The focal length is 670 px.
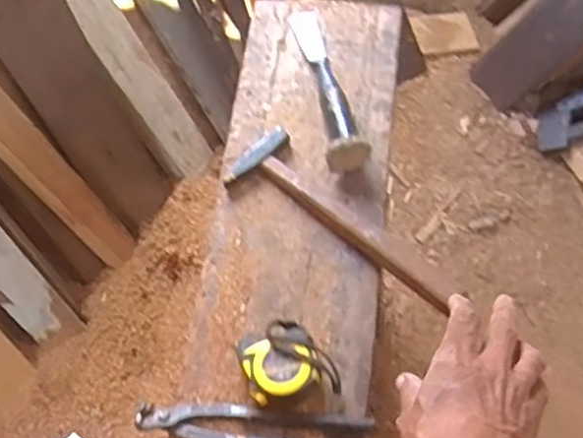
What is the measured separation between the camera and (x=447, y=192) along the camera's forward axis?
4.539 feet

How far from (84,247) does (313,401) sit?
63.0cm

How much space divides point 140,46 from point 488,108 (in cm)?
73.7

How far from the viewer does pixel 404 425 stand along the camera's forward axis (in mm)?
466

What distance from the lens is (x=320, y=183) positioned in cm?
73.3

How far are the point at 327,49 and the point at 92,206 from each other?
0.48 meters

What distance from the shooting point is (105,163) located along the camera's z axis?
1.06 m

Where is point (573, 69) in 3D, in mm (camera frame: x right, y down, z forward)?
(586, -309, 1416)

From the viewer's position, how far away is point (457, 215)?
135.4 cm

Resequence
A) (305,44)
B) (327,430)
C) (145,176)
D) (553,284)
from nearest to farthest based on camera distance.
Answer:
1. (327,430)
2. (305,44)
3. (145,176)
4. (553,284)

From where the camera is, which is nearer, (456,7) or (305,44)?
(305,44)

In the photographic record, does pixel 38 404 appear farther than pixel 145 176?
No

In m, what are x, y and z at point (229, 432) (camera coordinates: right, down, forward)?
(-0.057, 0.198, 0.607)

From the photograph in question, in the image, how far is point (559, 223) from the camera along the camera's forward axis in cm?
134.4

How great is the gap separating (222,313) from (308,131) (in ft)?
0.79

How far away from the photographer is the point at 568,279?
4.254 ft

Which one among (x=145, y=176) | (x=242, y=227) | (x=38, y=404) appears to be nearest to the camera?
(x=242, y=227)

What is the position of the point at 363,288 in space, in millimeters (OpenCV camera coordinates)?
(73, 71, 673)

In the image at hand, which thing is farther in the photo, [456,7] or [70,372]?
[456,7]

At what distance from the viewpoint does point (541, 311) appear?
4.198 ft

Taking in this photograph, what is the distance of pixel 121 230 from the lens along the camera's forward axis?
1.15 meters

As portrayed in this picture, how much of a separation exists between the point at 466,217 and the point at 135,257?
0.66m

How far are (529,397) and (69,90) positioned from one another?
2.525 feet
